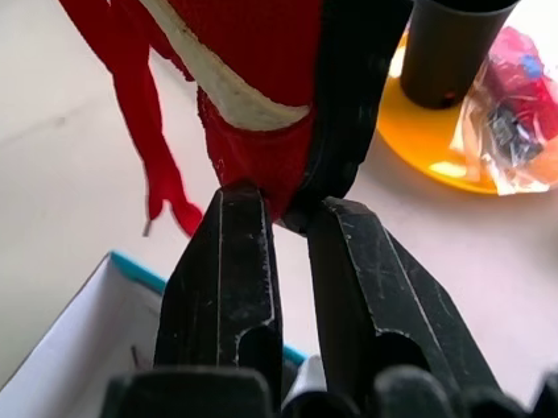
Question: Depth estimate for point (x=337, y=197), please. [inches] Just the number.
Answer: 4.0

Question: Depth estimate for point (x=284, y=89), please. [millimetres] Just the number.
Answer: 80

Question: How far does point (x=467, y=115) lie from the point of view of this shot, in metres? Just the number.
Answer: 0.443

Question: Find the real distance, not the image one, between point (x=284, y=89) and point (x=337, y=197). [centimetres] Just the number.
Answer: 2.9

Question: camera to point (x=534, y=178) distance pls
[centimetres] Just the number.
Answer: 40.1

